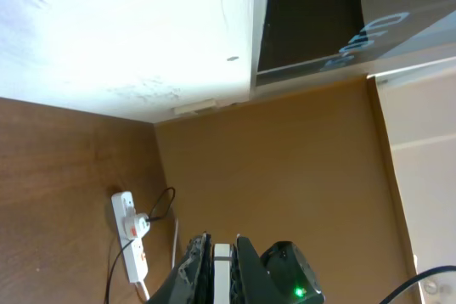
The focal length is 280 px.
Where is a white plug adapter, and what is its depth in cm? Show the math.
Location: (127, 216)
Endpoints: (126, 192), (143, 278)
Span in the image = √((143 - 126)² + (278 - 192)²) = 88 px
Actual span ≈ 20.6 cm
Distance = focal length × actual span / span in the image = 280 × 20.6 / 88 = 65.5 cm
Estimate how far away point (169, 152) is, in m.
1.025
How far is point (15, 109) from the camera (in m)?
0.408
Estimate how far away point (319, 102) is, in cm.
94.5
